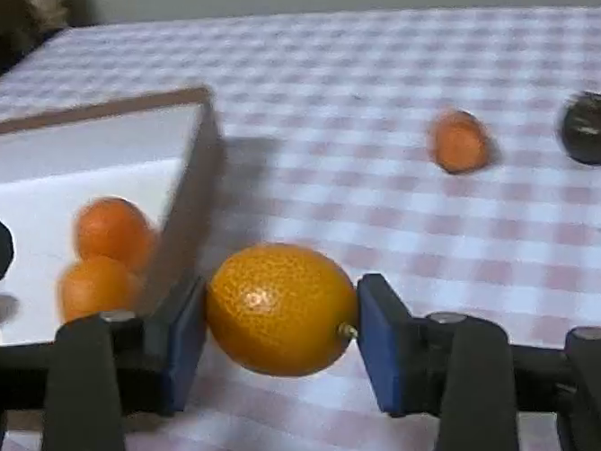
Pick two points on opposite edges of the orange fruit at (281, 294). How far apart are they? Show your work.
Real size ≈ 2.8 cm
Edges: (277, 376), (285, 244)
Apparent size = sqrt((285 - 277)^2 + (376 - 244)^2) = 132 px
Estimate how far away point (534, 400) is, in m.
0.087
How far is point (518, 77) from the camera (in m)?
0.414
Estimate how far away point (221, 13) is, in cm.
71.6
